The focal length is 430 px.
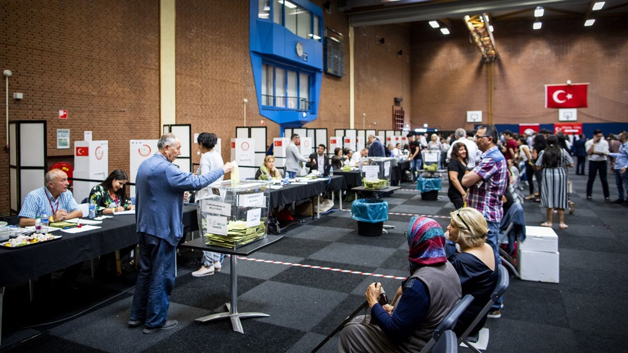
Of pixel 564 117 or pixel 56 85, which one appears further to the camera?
pixel 564 117

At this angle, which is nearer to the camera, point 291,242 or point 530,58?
point 291,242

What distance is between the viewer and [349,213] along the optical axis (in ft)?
28.0

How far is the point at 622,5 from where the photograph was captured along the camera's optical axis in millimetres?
19625

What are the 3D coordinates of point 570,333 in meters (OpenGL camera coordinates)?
(1.97, -1.20, -3.29)

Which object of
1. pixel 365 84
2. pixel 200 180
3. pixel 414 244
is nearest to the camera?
pixel 414 244

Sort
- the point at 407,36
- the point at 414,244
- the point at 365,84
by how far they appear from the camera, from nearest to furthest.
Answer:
the point at 414,244 < the point at 365,84 < the point at 407,36

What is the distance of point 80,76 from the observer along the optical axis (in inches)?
317

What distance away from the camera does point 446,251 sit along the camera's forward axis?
3693 mm

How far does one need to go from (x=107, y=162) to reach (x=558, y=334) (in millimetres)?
6667

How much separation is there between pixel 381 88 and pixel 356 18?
14.7 feet

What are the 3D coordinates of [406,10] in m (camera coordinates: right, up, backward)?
(3.68, 6.65, -17.14)

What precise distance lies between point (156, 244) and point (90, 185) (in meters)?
4.45

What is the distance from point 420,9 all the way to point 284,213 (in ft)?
41.2

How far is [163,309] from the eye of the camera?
3357mm

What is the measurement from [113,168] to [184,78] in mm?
2915

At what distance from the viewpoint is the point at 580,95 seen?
2202cm

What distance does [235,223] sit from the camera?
3188mm

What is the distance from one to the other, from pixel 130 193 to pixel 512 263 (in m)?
7.31

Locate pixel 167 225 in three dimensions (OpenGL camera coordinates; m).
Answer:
(-1.10, -0.37, -3.24)

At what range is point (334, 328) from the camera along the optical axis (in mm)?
3410

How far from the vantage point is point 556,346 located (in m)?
3.08

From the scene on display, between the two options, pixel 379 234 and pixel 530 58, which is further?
pixel 530 58
